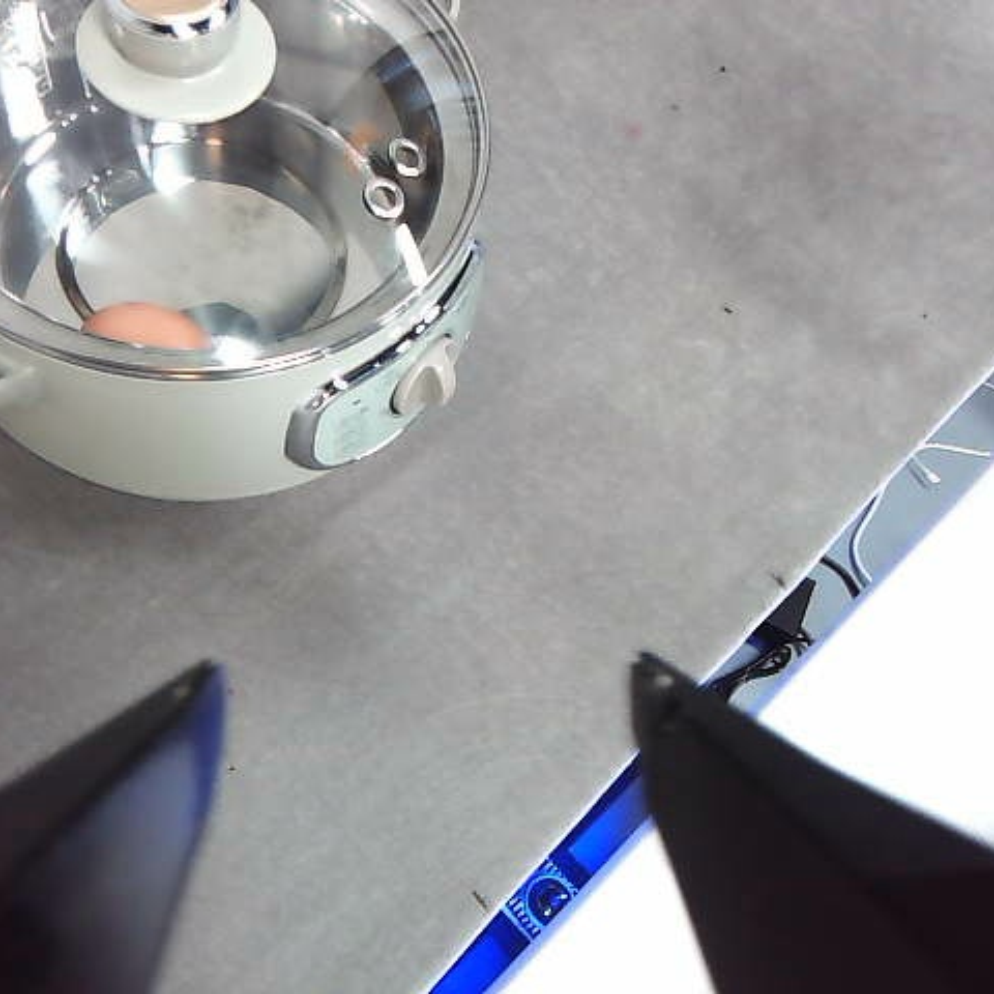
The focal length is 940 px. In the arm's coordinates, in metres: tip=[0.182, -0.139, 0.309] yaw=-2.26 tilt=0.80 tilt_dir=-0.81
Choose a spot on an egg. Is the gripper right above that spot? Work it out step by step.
Egg: at (154, 326)
Spot straight below the gripper: (343, 855)
Offset right in the image: about -0.085 m
Offset up in the image: about 0.189 m
Image right, in the arm's axes = (cos(yaw), sin(yaw)) = (cos(-2.26), sin(-2.26)) = (-0.636, -0.772)
Image up, in the arm's axes = (-sin(yaw), cos(yaw)) = (0.772, -0.636)
Move = offset right * image right + offset up * image up = -0.085 * (-0.636, -0.772) + 0.189 * (0.772, -0.636) = (0.200, -0.055) m
Target = tip + move = (0.182, -0.139) + (0.200, -0.055) = (0.382, -0.194) m
Length of the move = sqrt(0.200^2 + (-0.055)^2) = 0.207 m
Lined up (within 0.02 m)? 0.207 >= 0.02, so no
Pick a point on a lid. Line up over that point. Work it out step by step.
Lid: at (154, 187)
Spot straight below the gripper: (343, 855)
Offset right in the image: about -0.108 m
Offset up in the image: about 0.322 m
Image right, in the arm's axes = (cos(yaw), sin(yaw)) = (cos(-2.26), sin(-2.26)) = (-0.636, -0.772)
Image up, in the arm's axes = (-sin(yaw), cos(yaw)) = (0.772, -0.636)
Move = offset right * image right + offset up * image up = -0.108 * (-0.636, -0.772) + 0.322 * (0.772, -0.636) = (0.317, -0.121) m
Target = tip + move = (0.182, -0.139) + (0.317, -0.121) = (0.499, -0.260) m
Length of the move = sqrt(0.317^2 + (-0.121)^2) = 0.339 m
Lined up already (within 0.02 m)? 0.339 >= 0.02, so no
